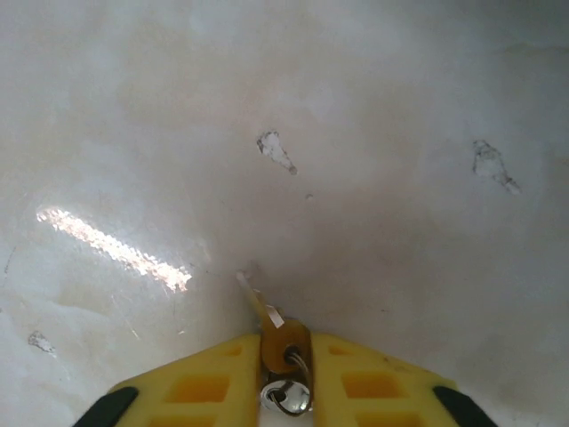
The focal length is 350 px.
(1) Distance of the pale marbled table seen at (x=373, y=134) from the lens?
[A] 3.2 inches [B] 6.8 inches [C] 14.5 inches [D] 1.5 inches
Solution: A
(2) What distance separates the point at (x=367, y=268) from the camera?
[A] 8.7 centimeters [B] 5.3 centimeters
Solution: A
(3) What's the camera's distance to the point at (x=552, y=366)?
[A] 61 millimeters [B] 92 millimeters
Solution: B
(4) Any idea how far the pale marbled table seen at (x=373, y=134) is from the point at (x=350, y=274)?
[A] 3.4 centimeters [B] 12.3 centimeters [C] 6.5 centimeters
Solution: A
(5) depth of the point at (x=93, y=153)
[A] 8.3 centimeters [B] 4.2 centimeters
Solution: A
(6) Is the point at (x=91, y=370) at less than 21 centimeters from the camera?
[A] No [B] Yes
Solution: B
